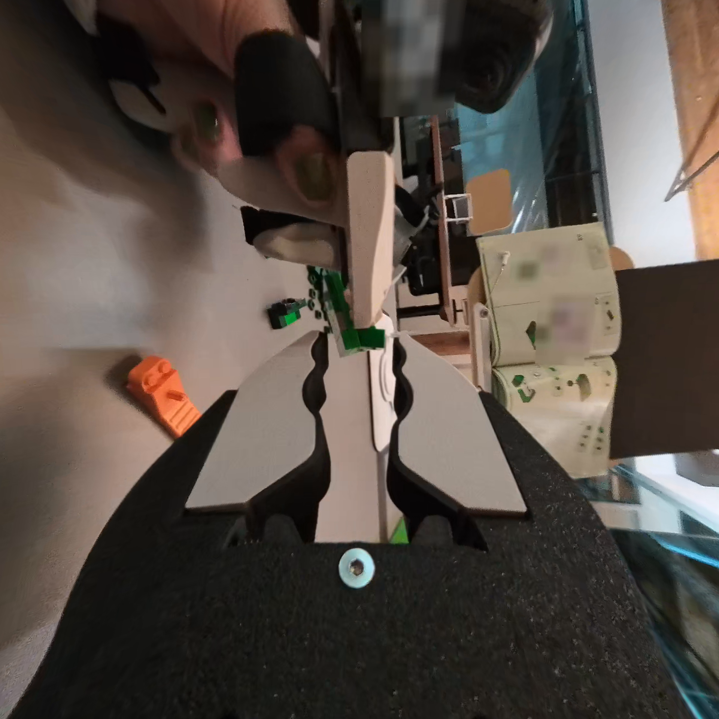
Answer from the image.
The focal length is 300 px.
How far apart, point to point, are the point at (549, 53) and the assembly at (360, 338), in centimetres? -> 572.0 centimetres
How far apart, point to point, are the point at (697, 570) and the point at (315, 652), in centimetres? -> 493.3 centimetres
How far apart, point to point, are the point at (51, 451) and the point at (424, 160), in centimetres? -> 218.1 centimetres
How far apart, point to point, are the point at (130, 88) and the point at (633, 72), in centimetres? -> 535.5 centimetres
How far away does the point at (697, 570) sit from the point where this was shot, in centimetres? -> 299.9 centimetres
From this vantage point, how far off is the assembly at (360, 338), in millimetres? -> 124 millimetres
